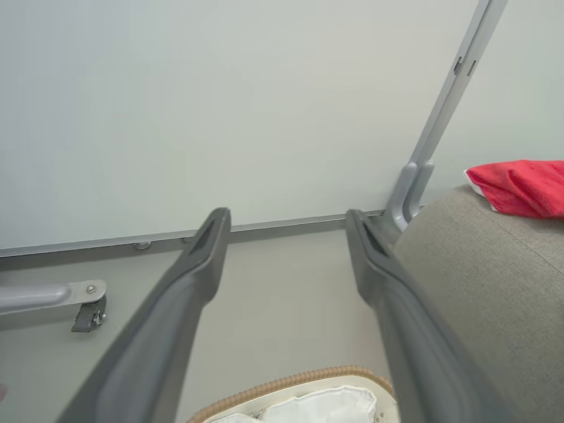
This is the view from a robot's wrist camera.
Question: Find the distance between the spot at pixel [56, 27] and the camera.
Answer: 14.0 inches or so.

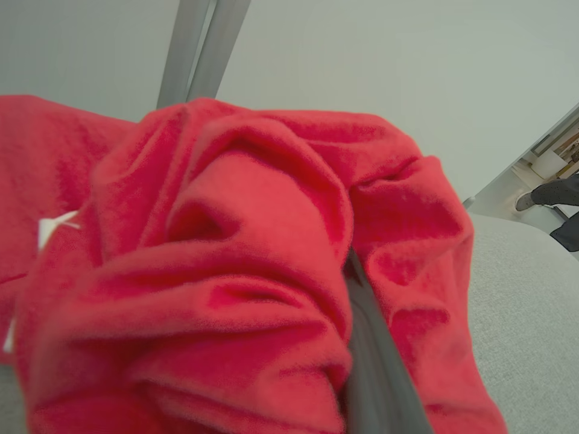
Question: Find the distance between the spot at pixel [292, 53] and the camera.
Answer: 17.9 inches or so.

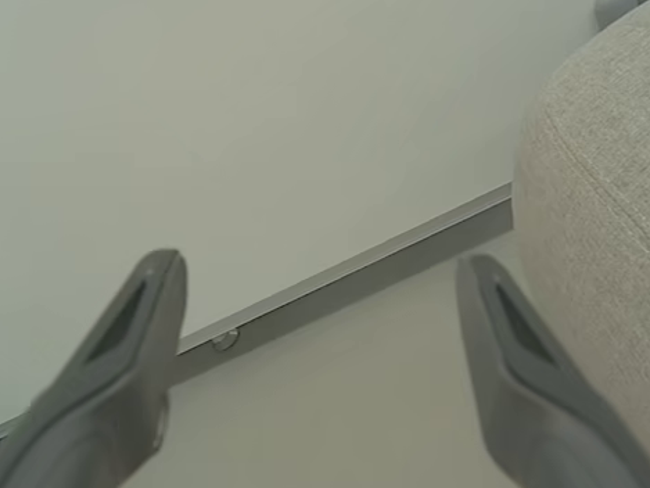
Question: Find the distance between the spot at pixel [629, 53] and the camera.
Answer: 14.4 inches or so.

